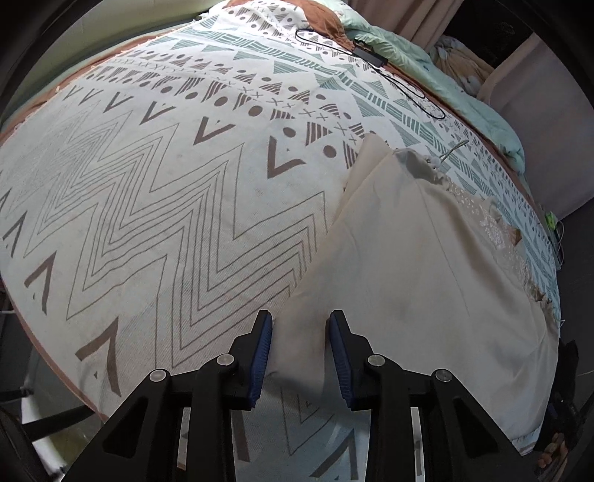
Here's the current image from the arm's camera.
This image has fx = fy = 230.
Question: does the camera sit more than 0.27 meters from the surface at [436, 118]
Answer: yes

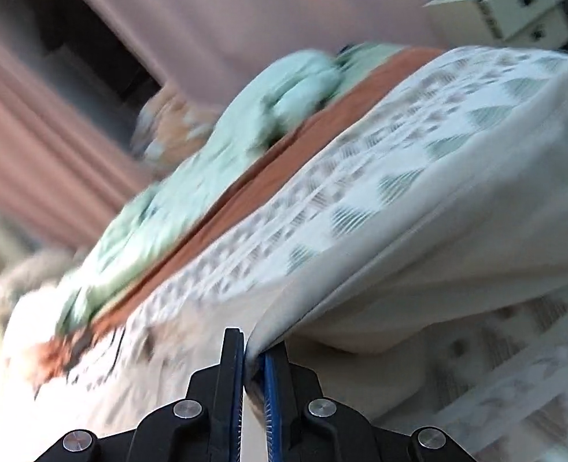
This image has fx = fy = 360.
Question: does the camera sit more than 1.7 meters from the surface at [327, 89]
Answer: no

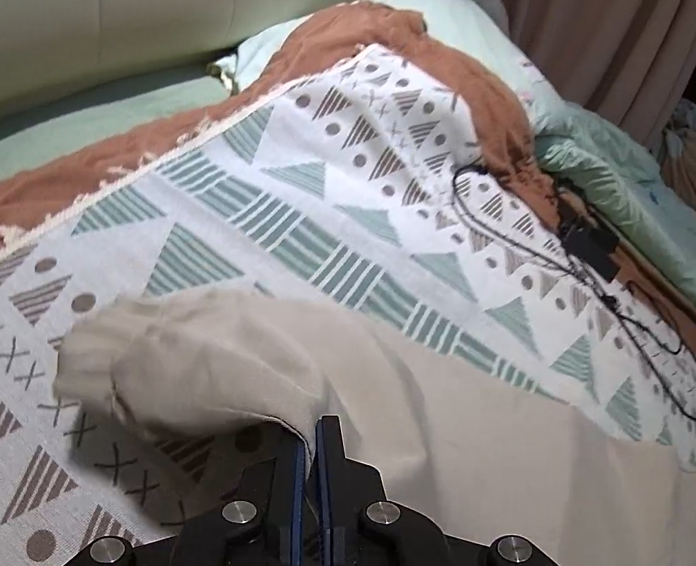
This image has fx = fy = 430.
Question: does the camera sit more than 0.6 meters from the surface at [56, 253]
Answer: no

